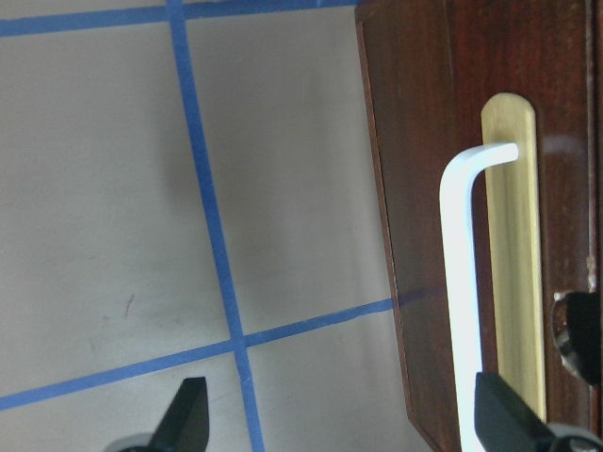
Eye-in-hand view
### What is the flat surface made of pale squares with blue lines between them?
A tiled floor

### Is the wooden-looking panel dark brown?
Yes, it's dark brown

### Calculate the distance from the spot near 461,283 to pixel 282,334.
19.0cm

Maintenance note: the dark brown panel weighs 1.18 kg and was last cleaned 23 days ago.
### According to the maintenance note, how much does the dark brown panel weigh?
1.18 kg

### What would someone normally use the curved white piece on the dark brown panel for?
Pulling or opening it

